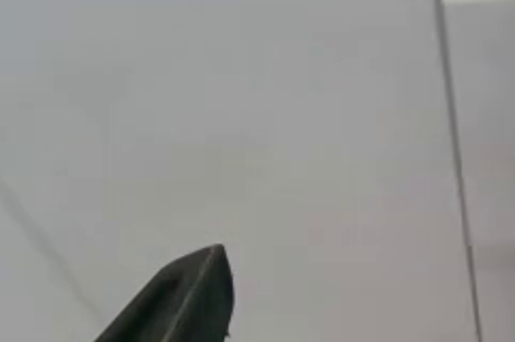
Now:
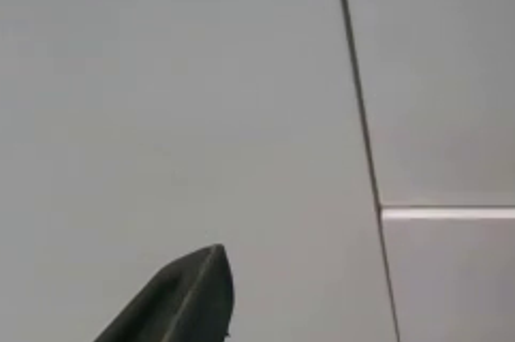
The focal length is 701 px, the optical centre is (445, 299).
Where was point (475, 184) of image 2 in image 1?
out of view
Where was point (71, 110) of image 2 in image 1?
out of view
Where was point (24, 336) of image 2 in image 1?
[95, 182]
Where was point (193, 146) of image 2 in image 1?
out of view
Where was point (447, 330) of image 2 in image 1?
[508, 148]
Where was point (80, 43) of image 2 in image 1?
out of view
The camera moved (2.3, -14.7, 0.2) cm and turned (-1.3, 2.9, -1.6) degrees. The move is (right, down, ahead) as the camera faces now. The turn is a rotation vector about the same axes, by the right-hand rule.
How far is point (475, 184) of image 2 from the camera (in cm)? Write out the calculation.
Match in image 1: out of view, so can't triangulate
Depth by eye: about 41.7 cm
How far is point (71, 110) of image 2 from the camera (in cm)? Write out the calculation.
Match in image 1: out of view, so can't triangulate
Depth by eye: about 38.4 cm
